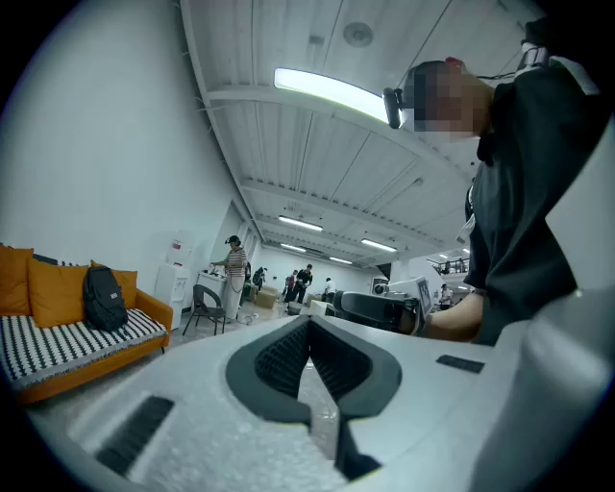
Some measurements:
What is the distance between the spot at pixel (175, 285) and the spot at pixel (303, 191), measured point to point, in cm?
265.9 cm
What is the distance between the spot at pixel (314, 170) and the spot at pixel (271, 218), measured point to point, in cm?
251.8 cm
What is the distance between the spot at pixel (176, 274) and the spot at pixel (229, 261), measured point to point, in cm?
113.8 cm
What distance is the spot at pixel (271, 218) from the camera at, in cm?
439.1 cm
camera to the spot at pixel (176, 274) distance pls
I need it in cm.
134.0 cm
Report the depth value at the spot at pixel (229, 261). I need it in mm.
2474 mm
